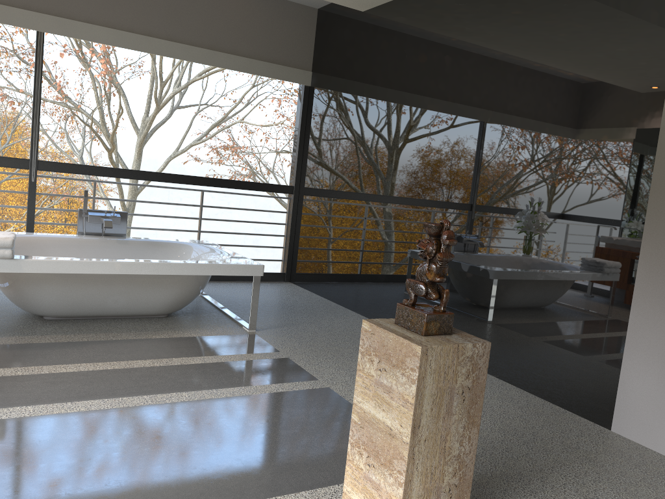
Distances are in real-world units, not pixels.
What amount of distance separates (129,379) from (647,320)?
2719mm

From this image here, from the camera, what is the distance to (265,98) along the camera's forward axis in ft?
62.4

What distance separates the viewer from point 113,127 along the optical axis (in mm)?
17161

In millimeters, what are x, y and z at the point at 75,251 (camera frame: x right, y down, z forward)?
(-2068, 65, 4637)

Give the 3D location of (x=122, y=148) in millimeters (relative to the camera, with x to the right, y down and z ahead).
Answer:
(-2553, -1157, 6998)

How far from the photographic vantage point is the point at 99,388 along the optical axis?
291 cm

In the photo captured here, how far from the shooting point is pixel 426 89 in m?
4.55

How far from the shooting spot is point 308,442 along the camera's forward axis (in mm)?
2567

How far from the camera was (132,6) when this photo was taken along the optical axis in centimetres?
529

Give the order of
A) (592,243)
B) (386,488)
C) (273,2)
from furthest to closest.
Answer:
1. (273,2)
2. (592,243)
3. (386,488)

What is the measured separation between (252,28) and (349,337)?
3.40m

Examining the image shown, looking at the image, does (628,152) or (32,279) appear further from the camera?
(32,279)

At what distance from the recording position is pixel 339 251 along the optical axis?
18.4 ft

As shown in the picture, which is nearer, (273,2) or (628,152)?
(628,152)

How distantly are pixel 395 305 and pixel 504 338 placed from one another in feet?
3.94

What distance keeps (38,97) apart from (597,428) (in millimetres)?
4991

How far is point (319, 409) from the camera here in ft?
9.70

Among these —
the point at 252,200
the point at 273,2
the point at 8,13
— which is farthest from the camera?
the point at 252,200

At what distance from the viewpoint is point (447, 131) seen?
431cm

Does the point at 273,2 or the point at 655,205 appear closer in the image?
the point at 655,205

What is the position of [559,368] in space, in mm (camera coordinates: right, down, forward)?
(1333, 734, 3382)

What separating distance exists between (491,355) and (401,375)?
7.37 feet

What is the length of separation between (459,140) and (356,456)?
280 cm
